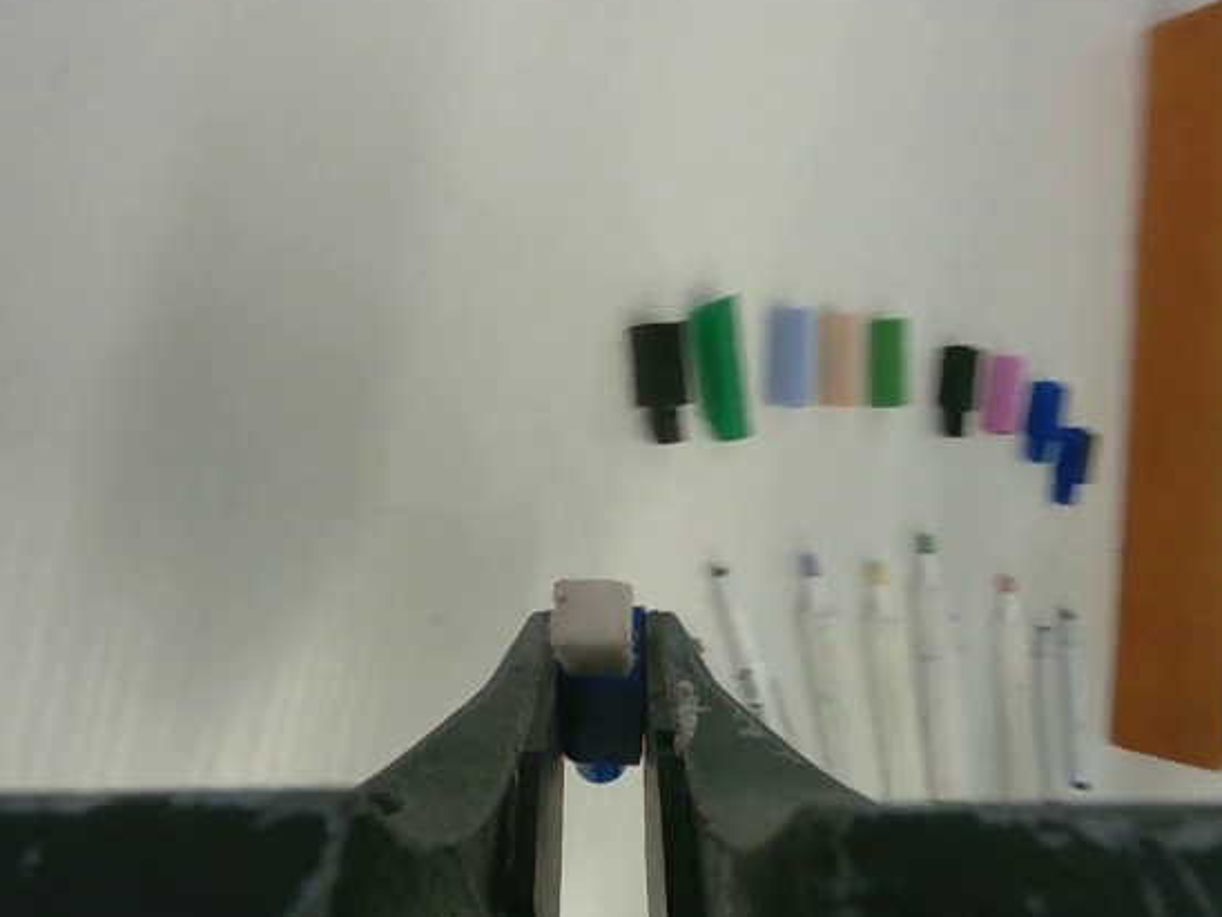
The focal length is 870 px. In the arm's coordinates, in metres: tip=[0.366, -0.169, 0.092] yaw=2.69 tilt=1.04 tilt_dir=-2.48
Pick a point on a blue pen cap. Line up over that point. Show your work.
Blue pen cap: at (790, 320)
Spot straight below the gripper: (419, 600)
Gap right in the image ~ 0.119 m
Gap up in the image ~ 0.081 m
Image right, in the arm's axes = (cos(yaw), sin(yaw)) = (cos(2.69), sin(2.69)) = (-0.900, 0.436)
Image up, in the arm's axes = (-sin(yaw), cos(yaw)) = (-0.436, -0.900)
Move = gap right * image right + gap up * image up = 0.119 * (-0.900, 0.436) + 0.081 * (-0.436, -0.900) = (-0.142, -0.021) m
Goal = tip + move = (0.366, -0.169) + (-0.142, -0.021) = (0.224, -0.190) m
Length of the move = sqrt((-0.142)**2 + (-0.021)**2) = 0.144 m
Lined up before the move (within 0.02 m)? 0.144 >= 0.02, so no
